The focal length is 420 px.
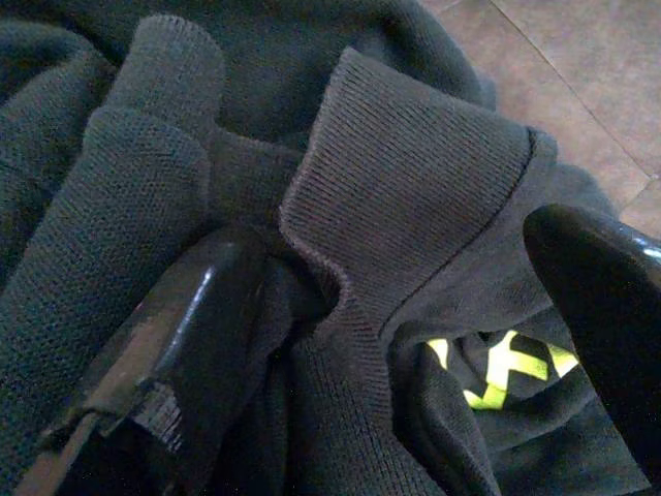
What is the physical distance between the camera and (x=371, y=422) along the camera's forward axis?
8.1 centimetres

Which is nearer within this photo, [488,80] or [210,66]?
[210,66]

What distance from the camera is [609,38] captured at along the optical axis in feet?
1.958

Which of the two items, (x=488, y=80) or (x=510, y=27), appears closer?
(x=488, y=80)

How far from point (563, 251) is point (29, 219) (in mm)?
110

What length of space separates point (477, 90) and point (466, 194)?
0.138 ft

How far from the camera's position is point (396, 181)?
0.095 meters

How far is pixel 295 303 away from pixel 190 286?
3.4 centimetres

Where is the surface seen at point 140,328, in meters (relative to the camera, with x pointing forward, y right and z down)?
(0.061, -0.028, 0.012)

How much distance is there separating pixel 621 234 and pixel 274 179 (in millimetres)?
72

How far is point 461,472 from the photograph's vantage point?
85mm

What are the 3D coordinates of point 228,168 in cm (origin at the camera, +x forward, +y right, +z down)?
(9.8, -2.4, -1.8)

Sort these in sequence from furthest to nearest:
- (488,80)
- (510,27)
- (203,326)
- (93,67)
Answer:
(510,27)
(488,80)
(93,67)
(203,326)

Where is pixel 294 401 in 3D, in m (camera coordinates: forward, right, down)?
(0.089, -0.008, 0.033)

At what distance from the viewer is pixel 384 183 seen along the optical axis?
0.095m

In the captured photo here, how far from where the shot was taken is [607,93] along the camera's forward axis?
0.625 metres

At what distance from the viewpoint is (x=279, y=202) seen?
10.0cm

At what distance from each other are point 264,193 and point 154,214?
0.029 m

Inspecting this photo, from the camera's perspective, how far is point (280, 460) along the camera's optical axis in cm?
8.6

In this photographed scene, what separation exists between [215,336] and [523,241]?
81 millimetres

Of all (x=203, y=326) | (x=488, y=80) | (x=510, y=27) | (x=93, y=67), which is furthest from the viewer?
(x=510, y=27)

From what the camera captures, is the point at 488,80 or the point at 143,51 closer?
the point at 143,51

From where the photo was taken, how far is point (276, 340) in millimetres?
92
